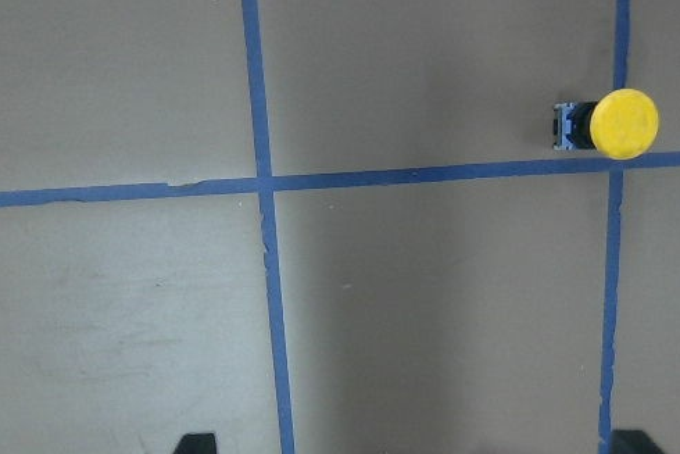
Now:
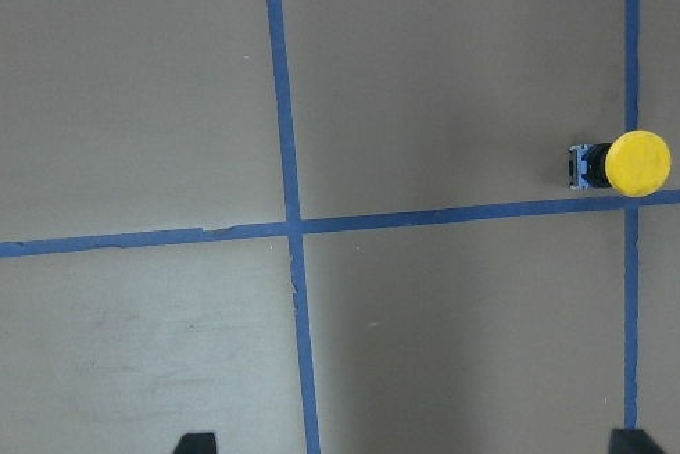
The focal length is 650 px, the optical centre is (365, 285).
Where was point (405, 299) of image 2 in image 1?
[381, 260]
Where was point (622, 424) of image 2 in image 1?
[598, 392]
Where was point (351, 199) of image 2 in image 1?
[325, 155]
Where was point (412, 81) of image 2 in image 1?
[391, 30]
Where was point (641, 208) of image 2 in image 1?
[626, 172]
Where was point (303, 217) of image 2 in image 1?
[274, 173]
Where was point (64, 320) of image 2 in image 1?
[24, 276]
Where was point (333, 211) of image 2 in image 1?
[306, 168]
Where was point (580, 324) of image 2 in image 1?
[559, 289]
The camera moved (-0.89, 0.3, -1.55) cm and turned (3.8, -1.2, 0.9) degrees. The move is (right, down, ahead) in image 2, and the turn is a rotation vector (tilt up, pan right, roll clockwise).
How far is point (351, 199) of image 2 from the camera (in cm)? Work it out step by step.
Match in image 1: (325, 155)
Lens distortion: small
Without the rotation = (325, 155) rotated by (-3.8, 1.2, -0.9) degrees = (337, 200)
Disparity in x = 337 − 351 = -14 px
Pixels from centre = 337 − 365 = -28 px
Depth = (focal length × move right − pixels from centre × move ahead) / disparity = (650 × (-0.89) − (-28) × (-1.55)) / (-14) = (-578.5 − 43.4) / (-14) = -621.9 / (-14) = 44.4 cm
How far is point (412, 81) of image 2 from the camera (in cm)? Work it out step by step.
Match in image 1: (391, 30)
Lens distortion: small
Without the rotation = (391, 30) rotated by (-3.8, 1.2, -0.9) degrees = (400, 78)
Disparity in x = 400 − 412 = -12 px
Pixels from centre = 400 − 365 = 35 px
Depth = (focal length × move right − pixels from centre × move ahead) / disparity = (650 × (-0.89) − 35 × (-1.55)) / (-12) = (-578.5 − (-54.25)) / (-12) = -524.25 / (-12) = 43.7 cm
